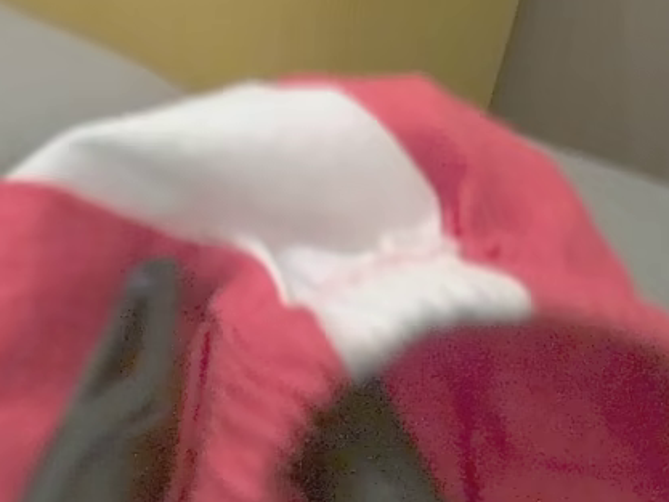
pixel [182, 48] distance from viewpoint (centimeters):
72
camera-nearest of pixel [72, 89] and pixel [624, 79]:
pixel [72, 89]
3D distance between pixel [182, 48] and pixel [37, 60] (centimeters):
14
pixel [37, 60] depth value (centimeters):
63
